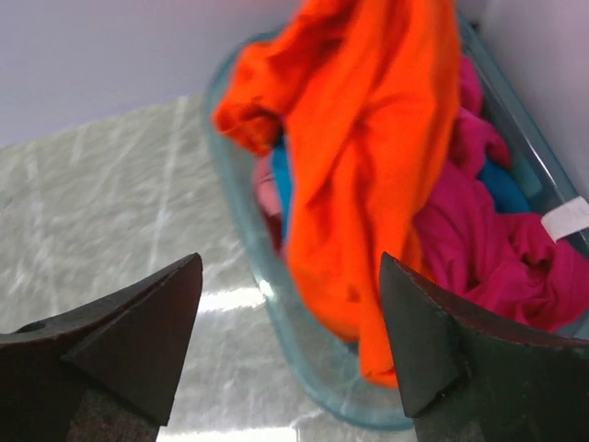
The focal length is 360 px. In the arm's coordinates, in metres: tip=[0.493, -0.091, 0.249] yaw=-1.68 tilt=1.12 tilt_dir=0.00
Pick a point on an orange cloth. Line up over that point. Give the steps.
Orange cloth: pixel (359, 77)
Going straight down, the gripper lands at: (333, 280)
Gap right in the picture ≈ 0.029 m
Gap up in the picture ≈ 0.119 m
Picture right, in the arm's axes = (cos(yaw), sin(yaw)) = (cos(-1.68), sin(-1.68)) = (-0.109, -0.994)
Picture up, in the arm's axes = (-sin(yaw), cos(yaw)) = (0.994, -0.109)
Move = gap right * picture right + gap up * picture up = 0.029 * (-0.109, -0.994) + 0.119 * (0.994, -0.109) = (0.115, -0.042) m
Target = tip + move = (0.493, -0.091) + (0.115, -0.042) = (0.608, -0.133) m
Distance to move = sqrt(0.115^2 + (-0.042)^2) = 0.122 m
Lined up before the move (within 0.02 m)? 0.122 >= 0.02, so no
